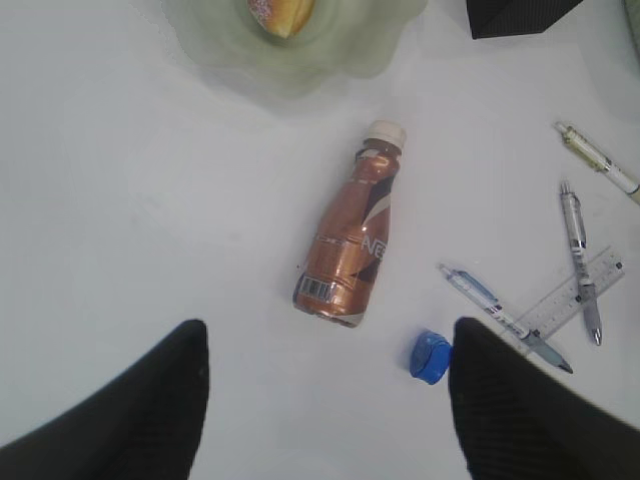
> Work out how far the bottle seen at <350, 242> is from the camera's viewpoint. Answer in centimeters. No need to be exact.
37
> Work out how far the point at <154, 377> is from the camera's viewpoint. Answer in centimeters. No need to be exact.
9
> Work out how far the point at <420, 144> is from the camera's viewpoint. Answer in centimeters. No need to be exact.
43
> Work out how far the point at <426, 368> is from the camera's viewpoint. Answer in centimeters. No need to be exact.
39
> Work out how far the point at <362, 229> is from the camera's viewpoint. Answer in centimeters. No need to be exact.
37
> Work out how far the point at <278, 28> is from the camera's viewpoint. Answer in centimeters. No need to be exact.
38
